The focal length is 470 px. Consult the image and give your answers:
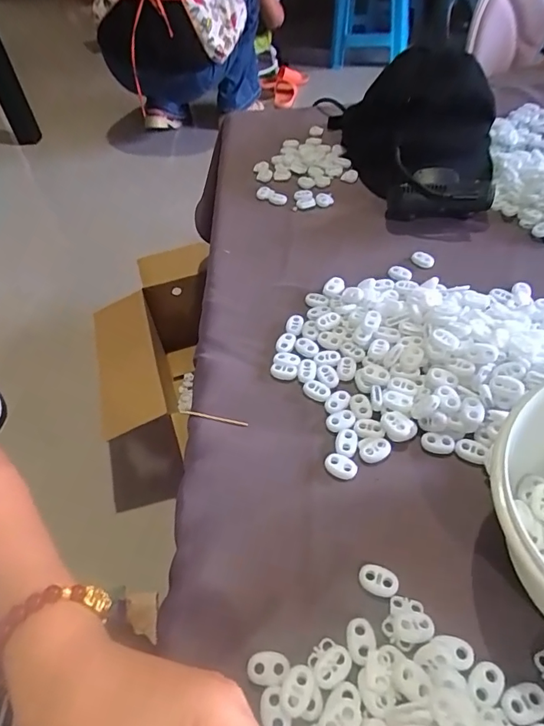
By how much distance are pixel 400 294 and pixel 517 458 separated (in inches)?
6.84

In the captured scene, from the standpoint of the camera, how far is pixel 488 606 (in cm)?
27.0

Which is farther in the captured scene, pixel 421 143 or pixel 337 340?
pixel 421 143

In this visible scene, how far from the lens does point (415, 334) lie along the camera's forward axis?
1.258 ft

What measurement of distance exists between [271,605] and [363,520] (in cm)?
7.6

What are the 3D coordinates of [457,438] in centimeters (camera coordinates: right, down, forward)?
(13.1, 5.3, 33.2)

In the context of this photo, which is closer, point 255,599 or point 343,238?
point 255,599

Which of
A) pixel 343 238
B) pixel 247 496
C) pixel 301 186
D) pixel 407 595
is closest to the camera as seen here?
pixel 407 595

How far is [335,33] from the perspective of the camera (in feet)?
7.65

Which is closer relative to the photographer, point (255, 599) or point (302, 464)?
point (255, 599)

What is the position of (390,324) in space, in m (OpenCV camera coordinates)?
(0.099, -0.032, 0.392)

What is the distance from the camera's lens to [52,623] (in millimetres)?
223

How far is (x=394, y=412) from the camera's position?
340mm

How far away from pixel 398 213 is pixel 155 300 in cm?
66.2

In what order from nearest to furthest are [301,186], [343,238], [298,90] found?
[343,238] < [301,186] < [298,90]

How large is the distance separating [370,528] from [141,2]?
1733mm

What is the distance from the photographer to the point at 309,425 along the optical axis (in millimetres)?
353

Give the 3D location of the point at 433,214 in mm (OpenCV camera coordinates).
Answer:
(169, -155, 493)

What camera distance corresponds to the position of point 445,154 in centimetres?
56.5

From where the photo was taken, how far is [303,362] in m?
0.39

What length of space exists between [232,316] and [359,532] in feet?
0.75

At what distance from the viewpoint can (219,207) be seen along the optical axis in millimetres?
571

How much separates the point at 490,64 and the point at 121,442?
3.152 ft
